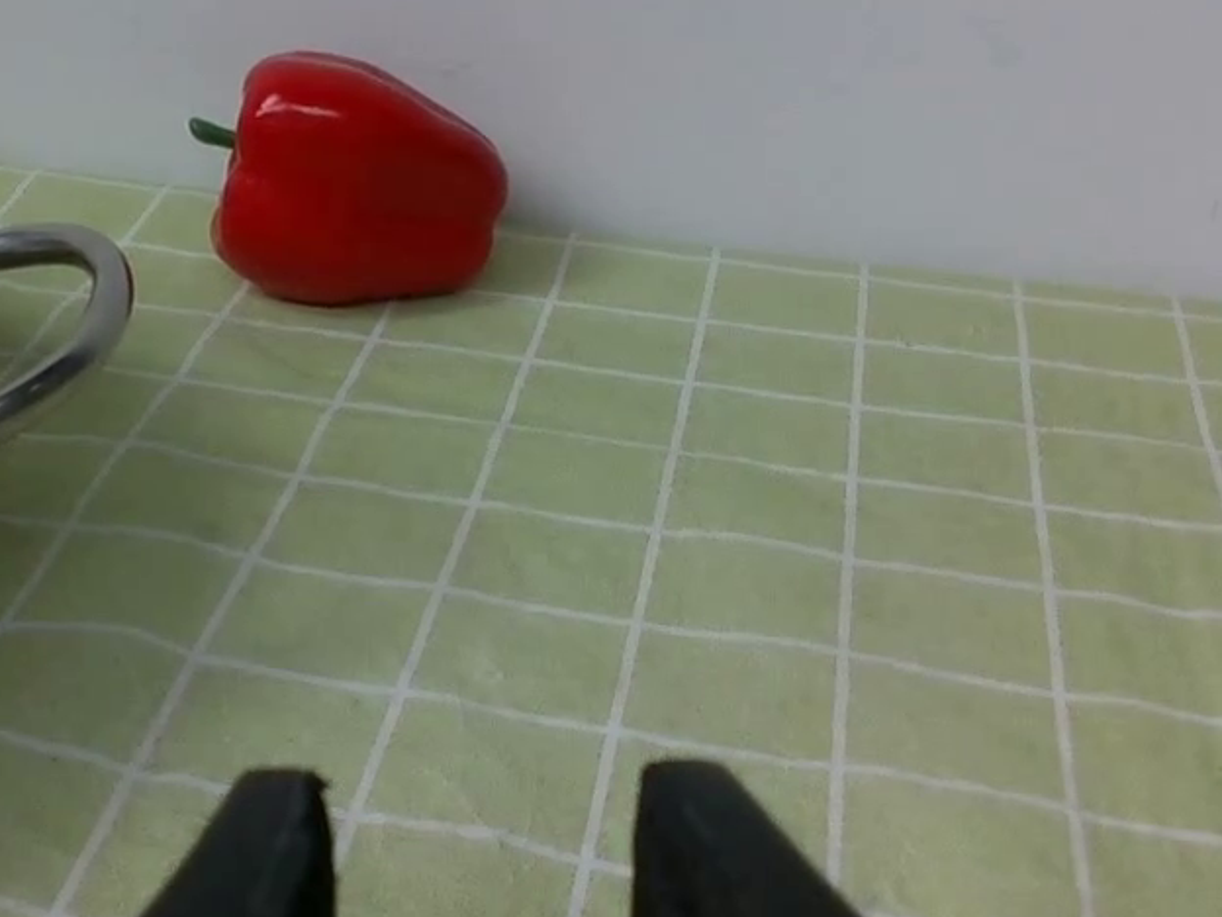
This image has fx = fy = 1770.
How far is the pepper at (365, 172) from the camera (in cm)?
55.6
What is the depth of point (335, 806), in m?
0.370
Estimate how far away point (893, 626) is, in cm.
42.8
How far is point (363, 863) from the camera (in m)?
0.357
